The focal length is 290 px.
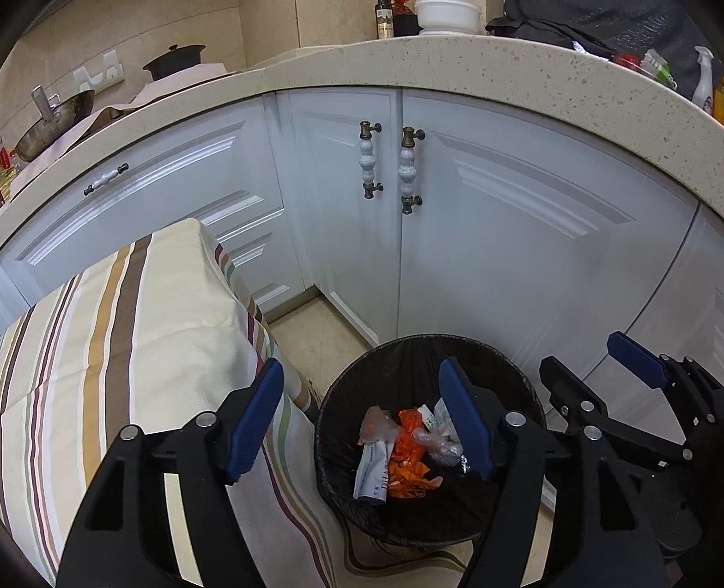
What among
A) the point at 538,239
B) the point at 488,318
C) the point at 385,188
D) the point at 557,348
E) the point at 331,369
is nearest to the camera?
the point at 538,239

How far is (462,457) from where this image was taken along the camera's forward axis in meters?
0.336

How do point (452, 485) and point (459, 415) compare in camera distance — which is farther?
point (452, 485)

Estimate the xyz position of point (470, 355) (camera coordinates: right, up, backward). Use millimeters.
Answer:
(148, -84, -363)

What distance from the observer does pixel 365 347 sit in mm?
870

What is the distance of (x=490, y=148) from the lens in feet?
0.783

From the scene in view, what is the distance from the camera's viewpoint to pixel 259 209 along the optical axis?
2.227 ft

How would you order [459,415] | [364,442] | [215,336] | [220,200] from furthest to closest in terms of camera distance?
[220,200] → [364,442] → [215,336] → [459,415]

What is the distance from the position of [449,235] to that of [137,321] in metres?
0.362

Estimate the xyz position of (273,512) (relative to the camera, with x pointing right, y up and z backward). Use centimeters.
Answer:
(-5.2, -12.8, -12.5)

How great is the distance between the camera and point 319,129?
1.512ft

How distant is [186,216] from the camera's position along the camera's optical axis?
21.82 inches

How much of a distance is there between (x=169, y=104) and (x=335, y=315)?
31.39 inches

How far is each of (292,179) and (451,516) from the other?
0.737 metres

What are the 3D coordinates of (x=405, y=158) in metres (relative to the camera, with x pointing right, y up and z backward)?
(0.051, 0.159, -0.306)

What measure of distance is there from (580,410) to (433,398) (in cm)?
32.7

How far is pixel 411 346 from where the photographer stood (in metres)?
0.373

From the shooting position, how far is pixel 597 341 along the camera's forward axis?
22.7cm

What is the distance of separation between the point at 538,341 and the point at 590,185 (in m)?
0.201

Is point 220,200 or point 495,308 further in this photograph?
point 220,200

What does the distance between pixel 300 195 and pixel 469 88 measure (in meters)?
0.548

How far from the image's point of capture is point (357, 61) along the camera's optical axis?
0.877 feet
